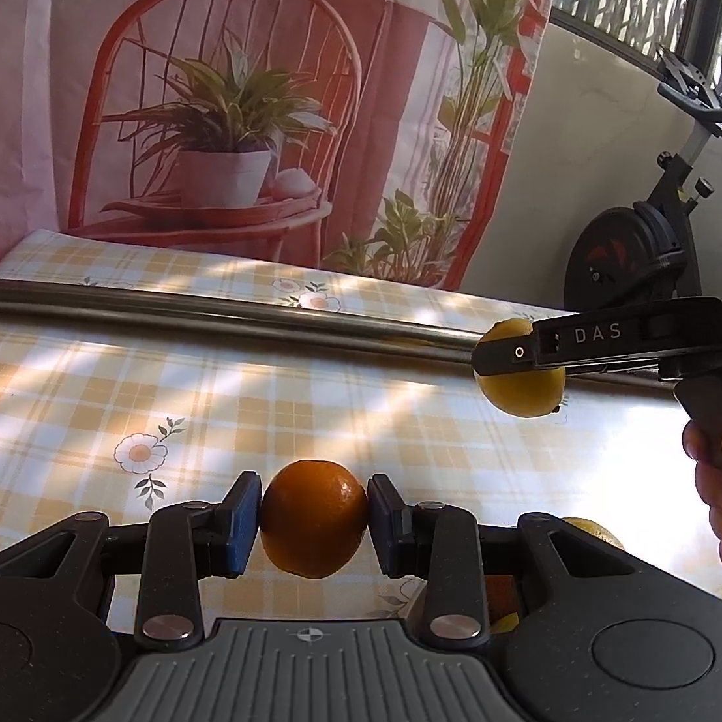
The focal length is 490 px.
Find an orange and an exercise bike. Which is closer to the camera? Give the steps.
Orange: at (314, 505), depth ≈ 13.0 cm
Exercise bike: at (633, 255), depth ≈ 112.7 cm
Comparison: 13.0 < 112.7
Closer: orange
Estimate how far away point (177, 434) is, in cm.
29.2
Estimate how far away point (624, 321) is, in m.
0.174
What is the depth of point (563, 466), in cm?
33.0
